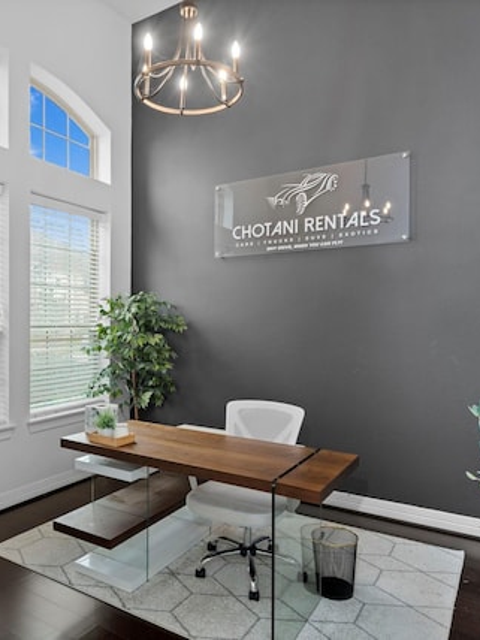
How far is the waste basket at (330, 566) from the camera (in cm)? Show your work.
Opposite edges: (331, 524), (331, 600)
Physical size ≈ 37.2 cm
Size in the image = 600 - 524 = 76 px
Focal length ≈ 500 px
Depth = focal length * physical size / size in the image = 500 * 37.2 / 76 = 244.7 cm
